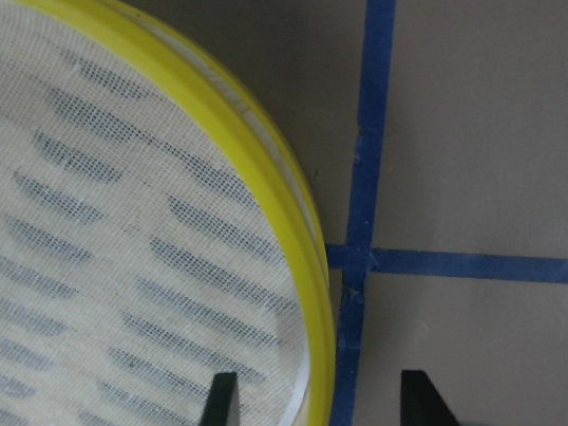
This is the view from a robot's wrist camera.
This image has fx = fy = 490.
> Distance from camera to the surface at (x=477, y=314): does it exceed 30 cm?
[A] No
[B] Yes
A
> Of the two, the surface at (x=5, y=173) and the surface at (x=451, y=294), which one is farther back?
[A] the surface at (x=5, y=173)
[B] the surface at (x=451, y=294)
B
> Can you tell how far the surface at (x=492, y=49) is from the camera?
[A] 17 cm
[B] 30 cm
A
